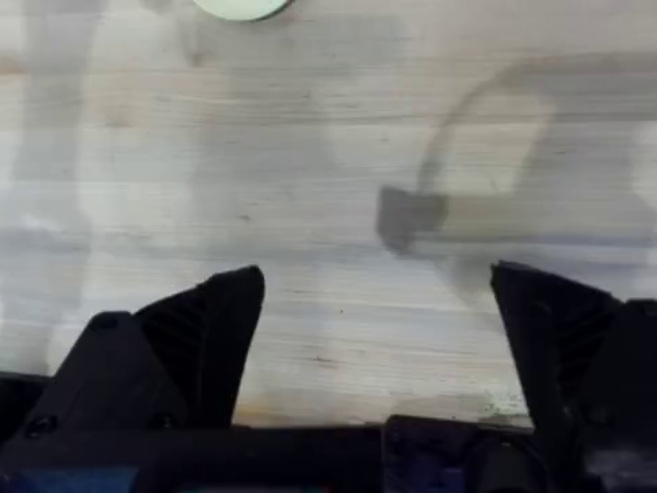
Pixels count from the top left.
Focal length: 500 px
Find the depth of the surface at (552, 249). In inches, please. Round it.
About 14 in from the camera.
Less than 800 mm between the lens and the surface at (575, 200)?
Yes
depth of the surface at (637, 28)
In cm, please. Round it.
Close to 31 cm.
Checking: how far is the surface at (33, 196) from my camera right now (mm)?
Roughly 483 mm from the viewpoint.
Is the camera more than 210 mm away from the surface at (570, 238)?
Yes
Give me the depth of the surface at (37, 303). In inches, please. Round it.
20 in.
